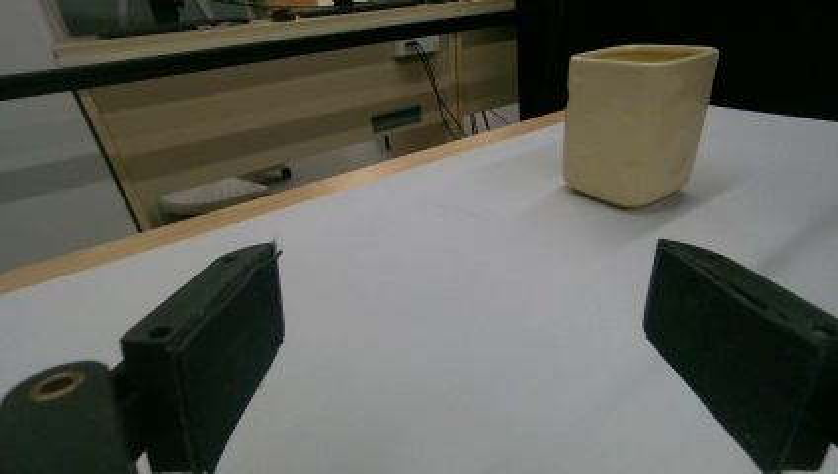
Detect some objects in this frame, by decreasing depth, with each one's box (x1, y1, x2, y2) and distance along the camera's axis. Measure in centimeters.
- white power outlet: [395, 36, 441, 57], 148.9 cm
- beige ceramic cup: [563, 45, 719, 207], 29.4 cm

